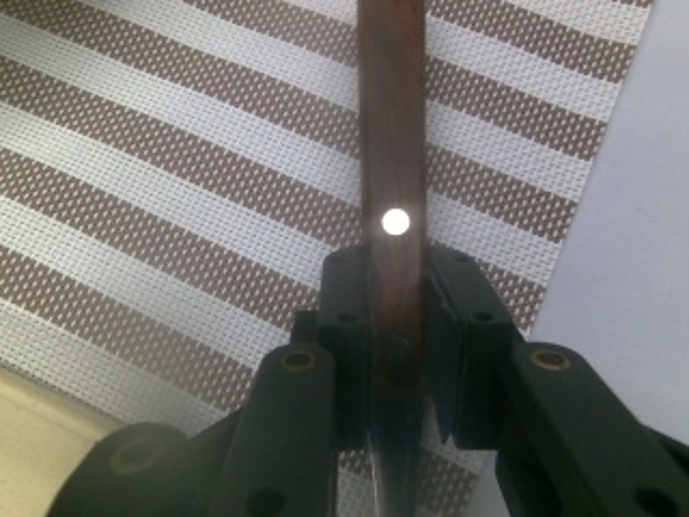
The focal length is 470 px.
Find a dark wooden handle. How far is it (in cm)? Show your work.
Location: (392, 26)
Endpoints: (362, 199), (425, 198)
Apparent size = sqrt((425 - 362)^2 + (199 - 198)^2) = 63 px
True size: about 1.1 cm
Depth = focal length * true size / apparent size = 470 * 1.1 / 63 = 8.2 cm
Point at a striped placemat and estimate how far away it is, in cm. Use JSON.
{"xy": [130, 169], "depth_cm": 11.9}
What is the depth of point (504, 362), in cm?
6.8
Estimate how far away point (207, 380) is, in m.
0.109
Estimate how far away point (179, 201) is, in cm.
11.7
